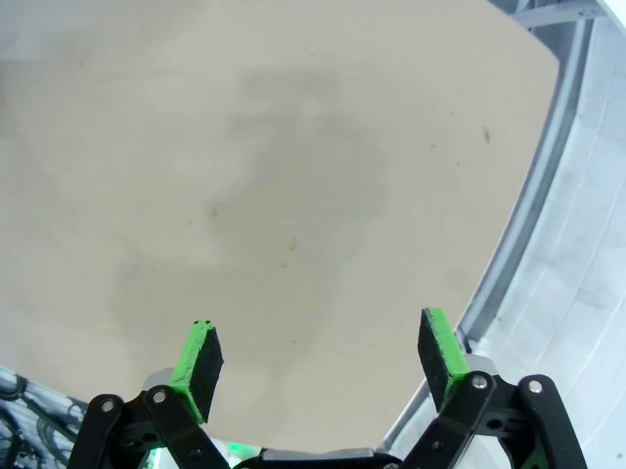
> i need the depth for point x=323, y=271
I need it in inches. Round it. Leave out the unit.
14
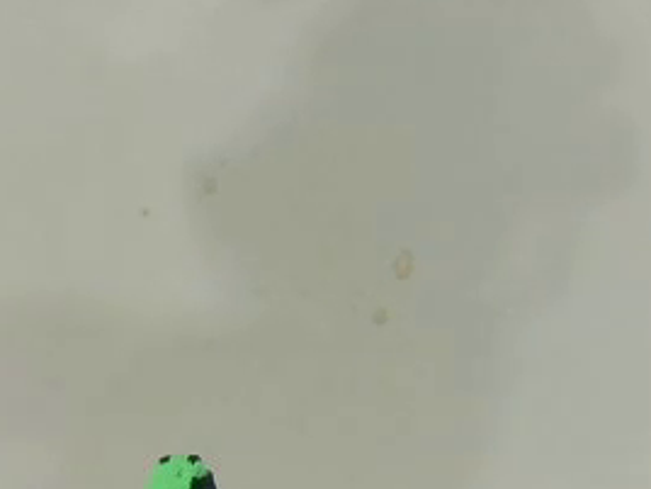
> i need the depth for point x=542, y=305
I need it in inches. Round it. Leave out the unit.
13
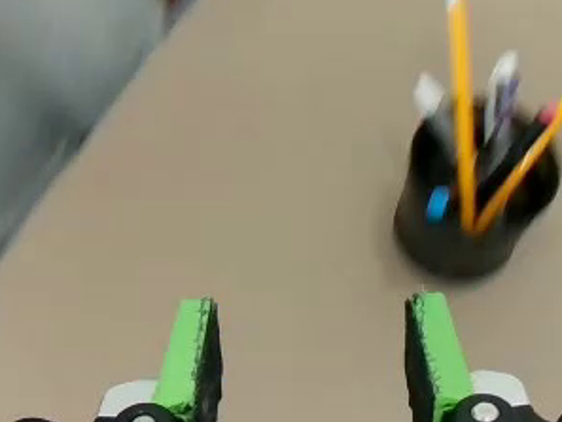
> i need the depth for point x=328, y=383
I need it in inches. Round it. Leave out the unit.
16
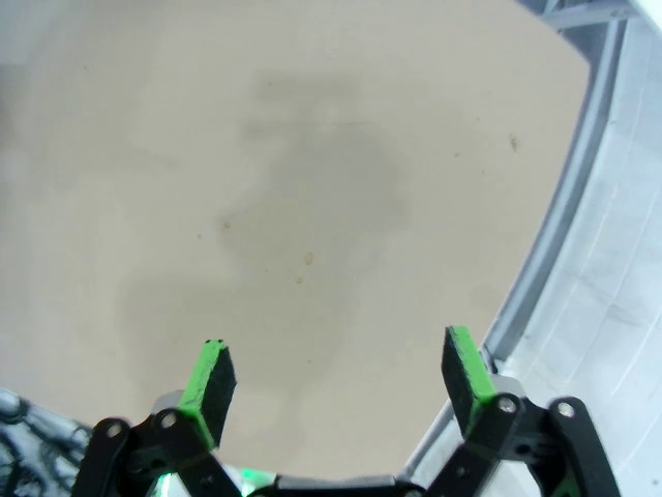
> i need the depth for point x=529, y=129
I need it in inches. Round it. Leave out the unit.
13
